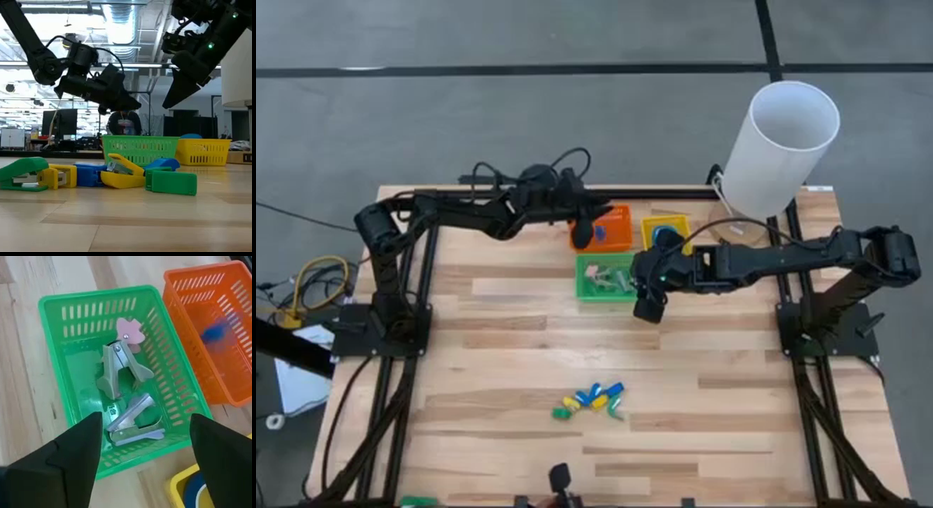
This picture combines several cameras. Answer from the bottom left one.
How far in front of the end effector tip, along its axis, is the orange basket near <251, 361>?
18 centimetres.
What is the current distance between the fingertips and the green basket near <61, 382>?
9 centimetres.
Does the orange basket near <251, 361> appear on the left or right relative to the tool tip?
Right.
